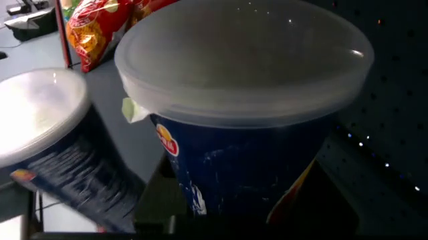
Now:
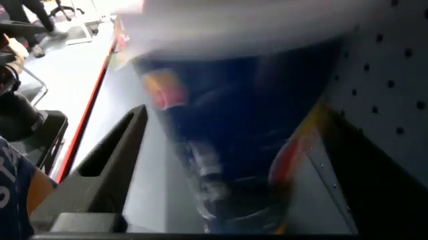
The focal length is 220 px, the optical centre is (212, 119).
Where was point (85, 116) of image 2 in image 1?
hidden
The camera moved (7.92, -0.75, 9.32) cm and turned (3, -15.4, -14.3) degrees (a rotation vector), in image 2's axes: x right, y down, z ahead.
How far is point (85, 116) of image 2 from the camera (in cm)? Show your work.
In image 1: hidden, so can't triangulate
Estimated depth ~ 34.4 cm
